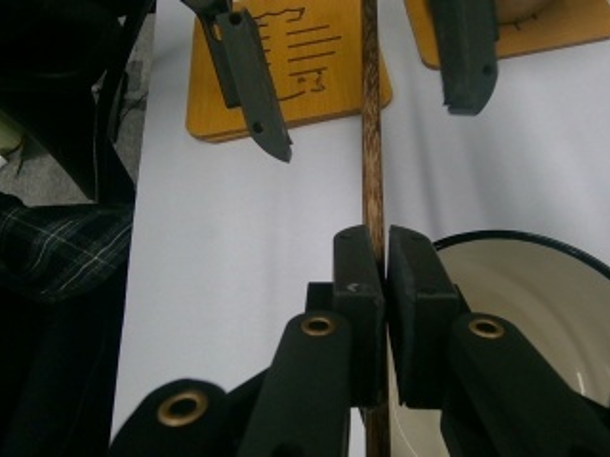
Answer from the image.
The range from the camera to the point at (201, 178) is 0.29 m.
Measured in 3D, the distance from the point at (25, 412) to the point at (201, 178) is 0.18 m.
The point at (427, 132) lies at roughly 0.27 m from the camera.
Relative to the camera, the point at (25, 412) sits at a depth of 0.27 m.
